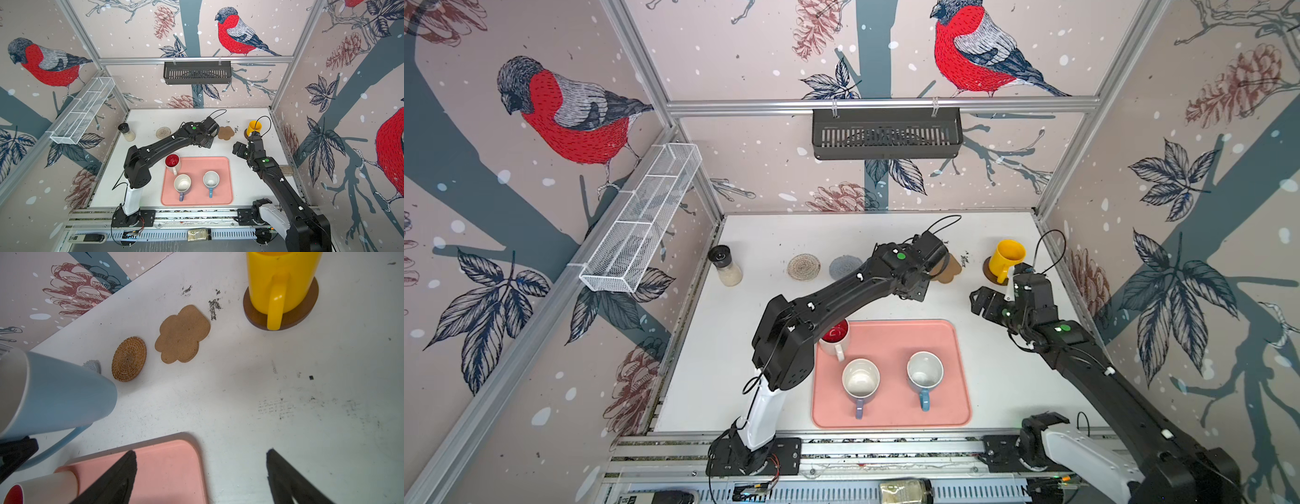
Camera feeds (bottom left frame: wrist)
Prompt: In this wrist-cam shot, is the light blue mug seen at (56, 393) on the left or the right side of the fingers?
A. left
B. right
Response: A. left

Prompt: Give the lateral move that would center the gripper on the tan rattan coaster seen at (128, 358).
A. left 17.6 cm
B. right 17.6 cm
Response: A. left 17.6 cm

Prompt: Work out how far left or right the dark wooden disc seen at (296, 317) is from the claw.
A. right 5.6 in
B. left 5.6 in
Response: A. right 5.6 in

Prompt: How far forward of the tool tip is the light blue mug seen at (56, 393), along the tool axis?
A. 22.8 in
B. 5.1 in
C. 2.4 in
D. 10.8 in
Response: C. 2.4 in

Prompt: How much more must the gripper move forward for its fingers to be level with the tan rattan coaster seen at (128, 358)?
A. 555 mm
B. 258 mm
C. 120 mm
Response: B. 258 mm

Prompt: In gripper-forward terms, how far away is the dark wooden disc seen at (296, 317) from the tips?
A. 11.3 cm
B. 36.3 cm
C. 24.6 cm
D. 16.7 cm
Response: D. 16.7 cm

